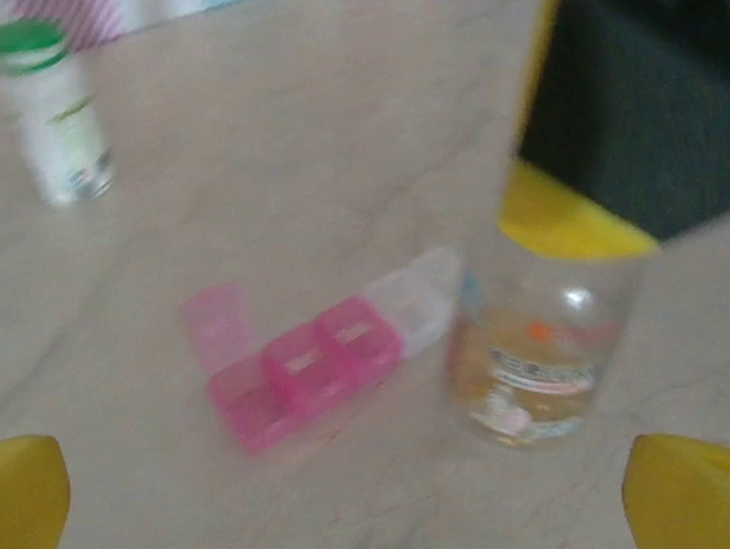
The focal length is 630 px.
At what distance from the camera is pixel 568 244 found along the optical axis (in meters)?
0.143

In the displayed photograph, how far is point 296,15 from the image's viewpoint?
598mm

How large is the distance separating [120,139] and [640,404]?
0.376 m

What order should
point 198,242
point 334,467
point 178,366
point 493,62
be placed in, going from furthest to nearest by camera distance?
1. point 493,62
2. point 198,242
3. point 178,366
4. point 334,467

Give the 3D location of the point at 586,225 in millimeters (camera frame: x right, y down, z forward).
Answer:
(45, -10, 130)

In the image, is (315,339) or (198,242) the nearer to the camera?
(315,339)

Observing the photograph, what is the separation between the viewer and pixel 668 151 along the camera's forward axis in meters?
0.115

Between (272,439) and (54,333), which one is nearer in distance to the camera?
(272,439)

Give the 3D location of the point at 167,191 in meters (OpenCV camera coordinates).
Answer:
(-0.129, -0.054, 0.401)

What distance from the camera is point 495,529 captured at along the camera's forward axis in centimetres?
25.3

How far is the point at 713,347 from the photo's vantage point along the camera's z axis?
0.317 meters

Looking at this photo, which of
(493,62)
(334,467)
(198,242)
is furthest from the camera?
(493,62)

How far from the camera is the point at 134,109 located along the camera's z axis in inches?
18.65

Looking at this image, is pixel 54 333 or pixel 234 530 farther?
pixel 54 333

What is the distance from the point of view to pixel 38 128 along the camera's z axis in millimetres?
347

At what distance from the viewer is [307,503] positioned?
259 mm

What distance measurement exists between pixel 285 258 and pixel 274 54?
260mm

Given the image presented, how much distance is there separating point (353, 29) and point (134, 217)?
0.994 ft

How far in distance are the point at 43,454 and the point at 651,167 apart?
0.113m

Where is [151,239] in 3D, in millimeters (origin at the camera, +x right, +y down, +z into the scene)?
(-128, -21, 370)

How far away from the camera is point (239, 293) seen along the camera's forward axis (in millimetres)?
340

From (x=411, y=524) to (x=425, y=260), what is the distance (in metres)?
0.131

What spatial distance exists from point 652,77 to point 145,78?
48.1 cm
